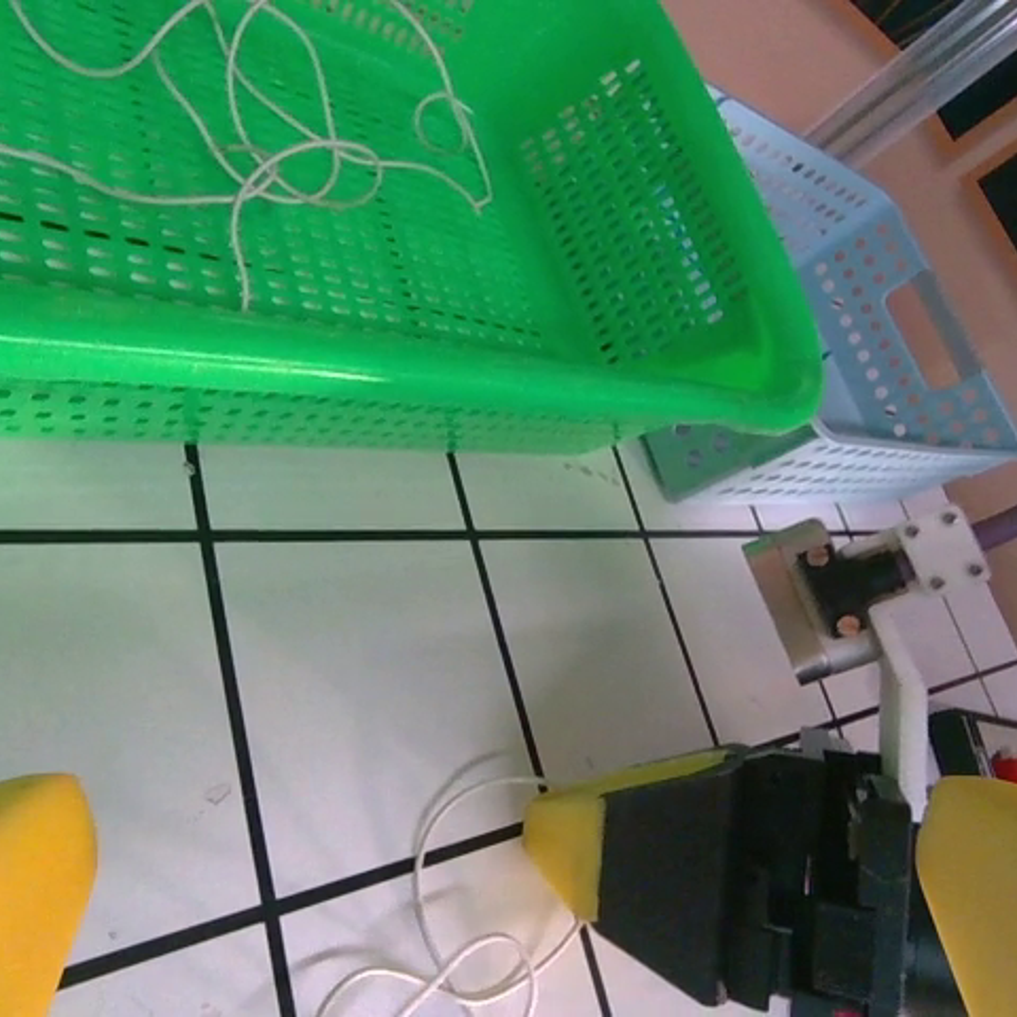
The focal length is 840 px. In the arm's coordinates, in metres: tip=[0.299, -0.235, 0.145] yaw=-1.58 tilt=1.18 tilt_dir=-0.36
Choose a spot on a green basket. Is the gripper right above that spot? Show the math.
Green basket: pixel (615, 301)
Going straight down, the gripper lands at: (107, 936)
Error right in the picture ≈ 0.145 m
Error up in the picture ≈ 0.262 m
Picture right, in the arm's axes = (cos(yaw), sin(yaw)) = (cos(-1.58), sin(-1.58)) = (-0.009, -1.000)
Picture up, in the arm's axes = (-sin(yaw), cos(yaw)) = (1.000, -0.009)
Move = error right × picture right + error up × picture up = 0.145 × (-0.009, -1.000) + 0.262 × (1.000, -0.009) = (0.261, -0.147) m
New position = tip + move = (0.299, -0.235) + (0.261, -0.147) = (0.560, -0.382) m
Distance to move = √(0.261² + (-0.147)²) = 0.300 m
Lined up (within 0.02 m)? 0.300 ≥ 0.02, so no
